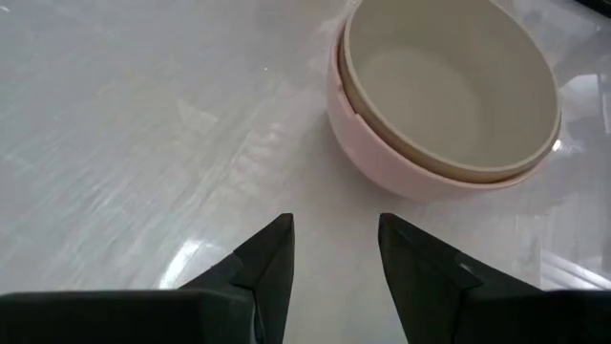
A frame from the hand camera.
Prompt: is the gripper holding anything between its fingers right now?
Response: no, there's nothing between the fingers.

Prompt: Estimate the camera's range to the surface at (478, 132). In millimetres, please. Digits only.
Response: 274

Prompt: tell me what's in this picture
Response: a beige bowl sits inside a pink one on a shiny pale grey surface, with two black gripper fingers at the bottom.

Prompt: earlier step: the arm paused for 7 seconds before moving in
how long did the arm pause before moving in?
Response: it paused for 7 seconds.

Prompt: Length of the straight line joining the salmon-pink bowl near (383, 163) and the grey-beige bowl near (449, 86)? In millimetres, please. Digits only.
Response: 129

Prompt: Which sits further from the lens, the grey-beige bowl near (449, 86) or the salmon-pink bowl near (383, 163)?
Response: grey-beige bowl

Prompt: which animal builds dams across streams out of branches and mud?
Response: the beaver

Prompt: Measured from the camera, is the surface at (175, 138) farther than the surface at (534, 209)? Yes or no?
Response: no

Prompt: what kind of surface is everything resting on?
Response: it's a smooth, glossy, pale grey surface that reflects the light.

